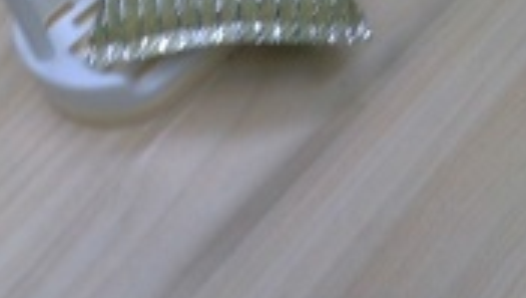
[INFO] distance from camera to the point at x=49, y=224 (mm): 221
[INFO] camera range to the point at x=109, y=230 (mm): 219
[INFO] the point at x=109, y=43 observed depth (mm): 221
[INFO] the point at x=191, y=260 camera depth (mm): 213
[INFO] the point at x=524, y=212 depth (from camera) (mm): 216
